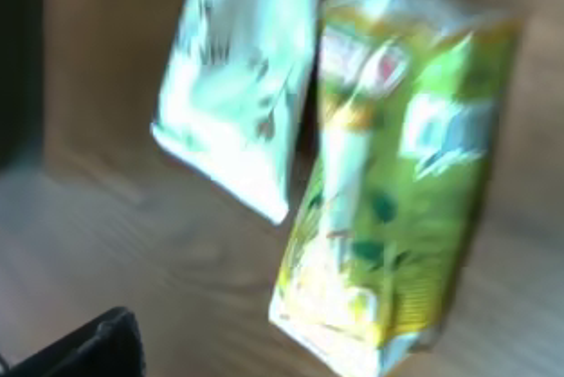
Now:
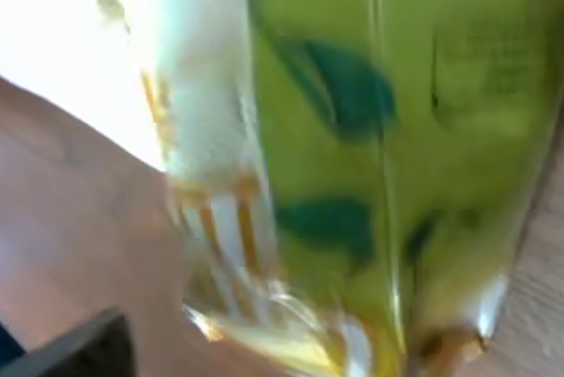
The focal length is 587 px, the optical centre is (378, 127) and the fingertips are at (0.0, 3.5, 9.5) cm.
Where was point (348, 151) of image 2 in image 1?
[381, 225]
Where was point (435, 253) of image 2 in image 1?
[403, 268]
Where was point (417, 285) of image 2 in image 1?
[396, 281]
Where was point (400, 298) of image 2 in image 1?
[390, 286]
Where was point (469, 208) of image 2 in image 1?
[418, 255]
